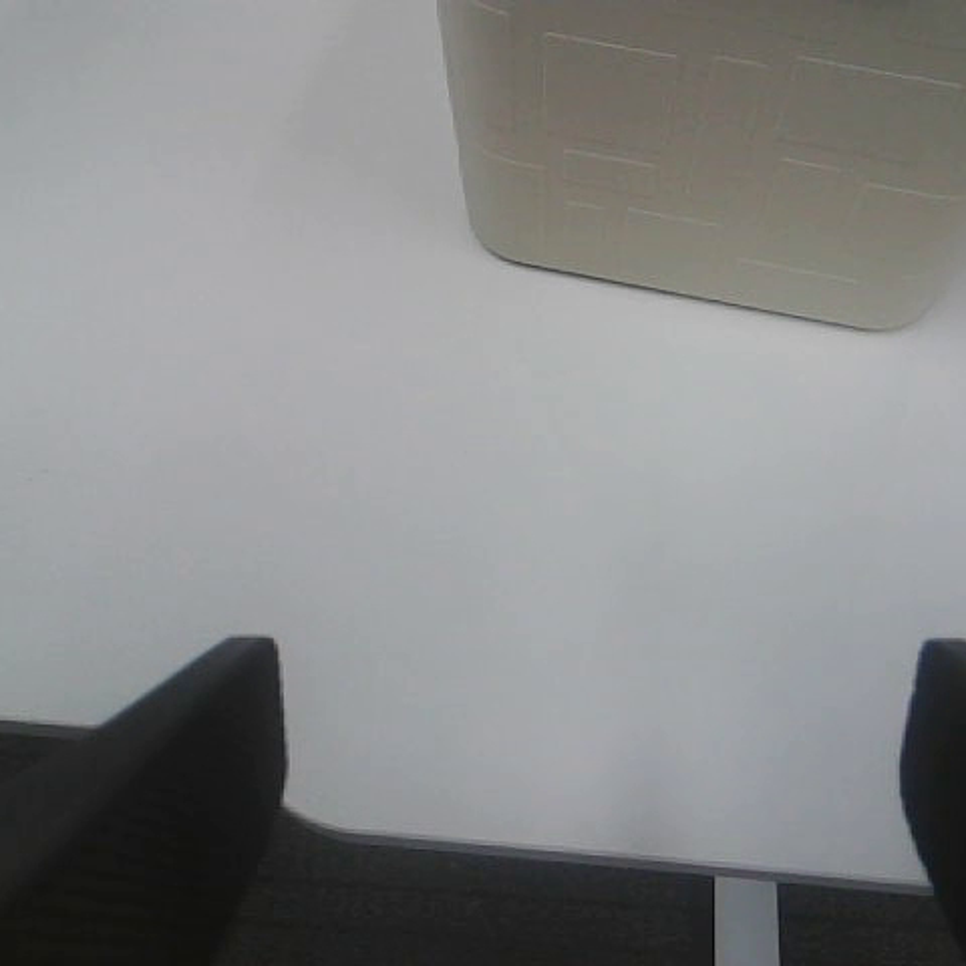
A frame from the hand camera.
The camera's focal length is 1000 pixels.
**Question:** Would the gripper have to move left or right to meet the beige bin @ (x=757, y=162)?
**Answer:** right

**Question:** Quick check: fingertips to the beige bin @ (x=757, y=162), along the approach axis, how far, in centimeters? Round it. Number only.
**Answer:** 22

